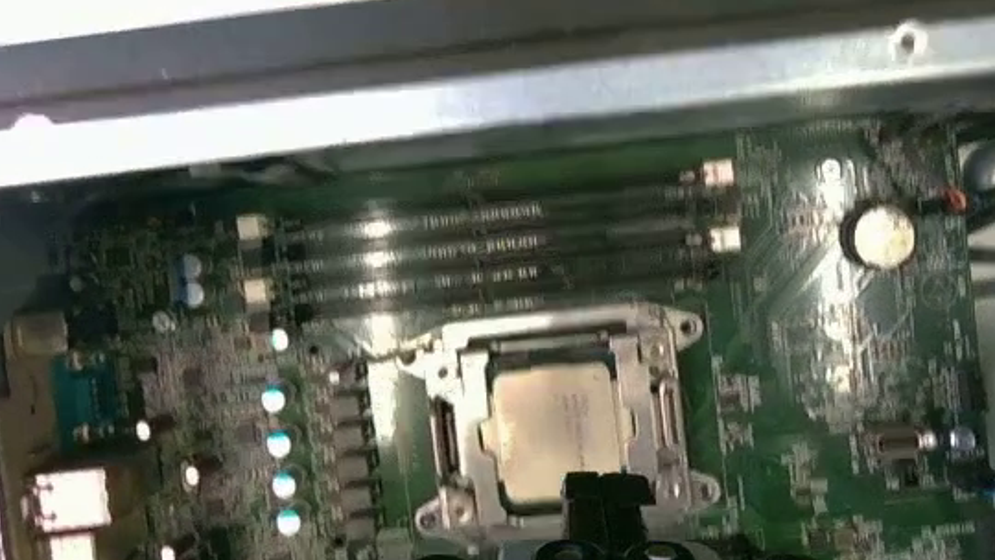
- Quick check: the coin battery wider than 6 centimetres?
- No.
- Tell me how far into the scene the cpu sits, measured from the camera. Round it. Answer in a sentence.
- The z-distance from the camera to the cpu is 24 centimetres.
- Give me the depth of the coin battery. Round it. Answer in a sentence.
- The picture puts the coin battery at a depth of 24 centimetres.
